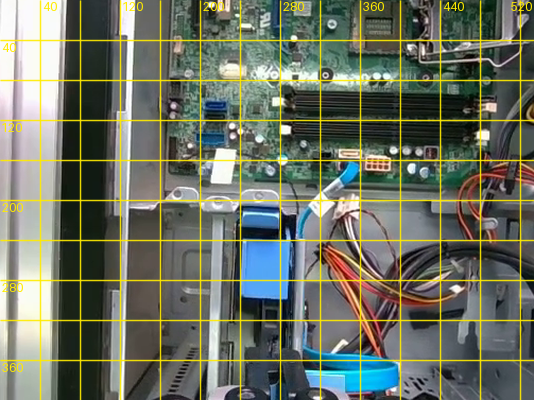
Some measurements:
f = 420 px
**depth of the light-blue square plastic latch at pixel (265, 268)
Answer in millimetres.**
185 mm

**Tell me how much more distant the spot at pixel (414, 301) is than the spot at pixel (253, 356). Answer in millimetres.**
113 mm

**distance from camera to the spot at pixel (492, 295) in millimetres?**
282 mm

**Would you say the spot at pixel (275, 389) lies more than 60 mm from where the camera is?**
Yes

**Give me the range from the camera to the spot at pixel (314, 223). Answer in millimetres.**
333 mm

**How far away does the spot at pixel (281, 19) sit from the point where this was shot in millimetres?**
317 mm

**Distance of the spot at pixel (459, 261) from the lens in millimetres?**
312 mm

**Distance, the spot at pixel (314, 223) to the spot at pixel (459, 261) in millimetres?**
108 mm

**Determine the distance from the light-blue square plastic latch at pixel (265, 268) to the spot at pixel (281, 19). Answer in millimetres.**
212 mm

